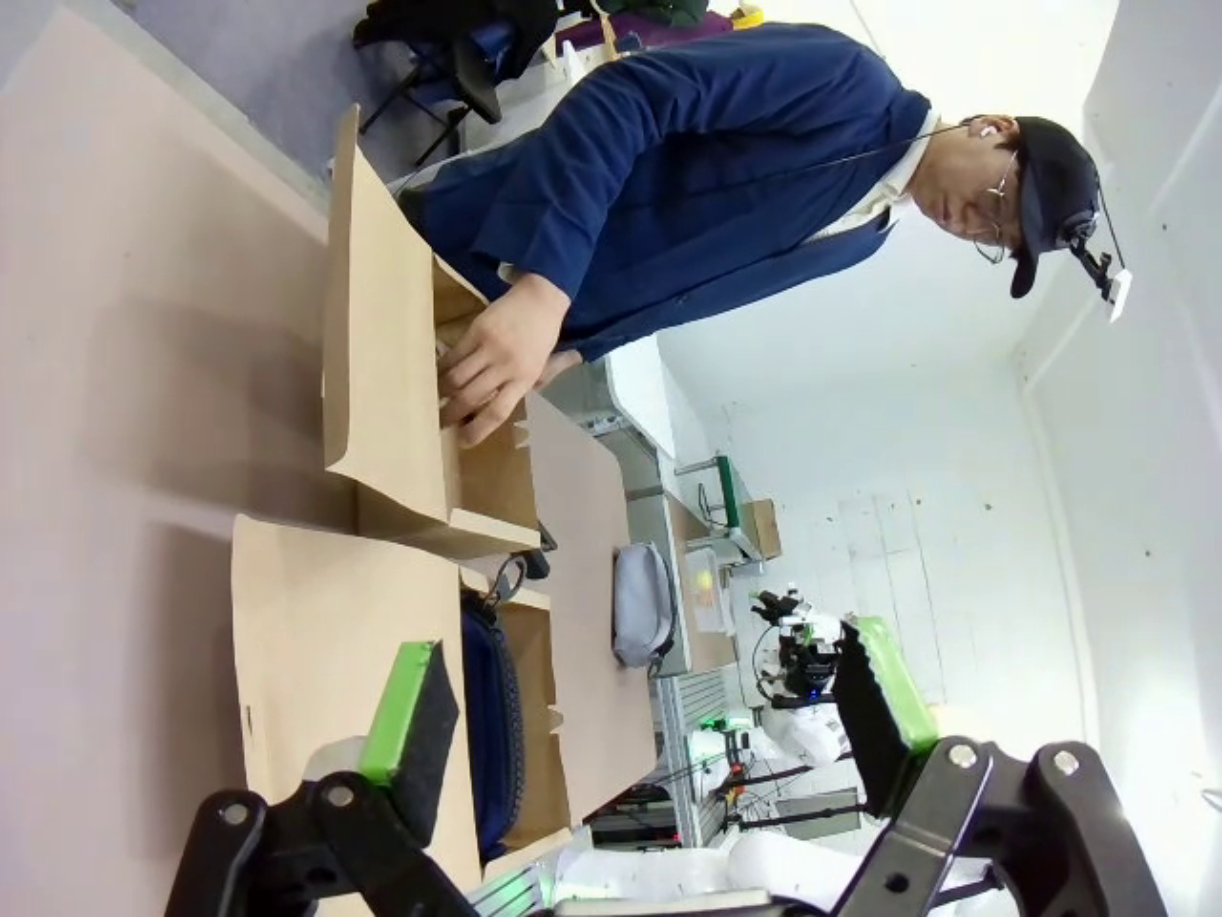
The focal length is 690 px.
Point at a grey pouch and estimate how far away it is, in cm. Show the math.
Location: (646, 606)
Edges: (645, 543), (645, 665)
Apparent size = 665 − 543 = 122 px
True size ≈ 21.3 cm
Depth = focal length × true size ÷ apparent size = 690 × 21.3 ÷ 122 = 120.5 cm
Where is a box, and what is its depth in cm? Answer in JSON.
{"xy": [413, 507], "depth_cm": 44.6}
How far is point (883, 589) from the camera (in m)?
3.446
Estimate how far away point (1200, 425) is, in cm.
208.0
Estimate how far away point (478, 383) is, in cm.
58.0
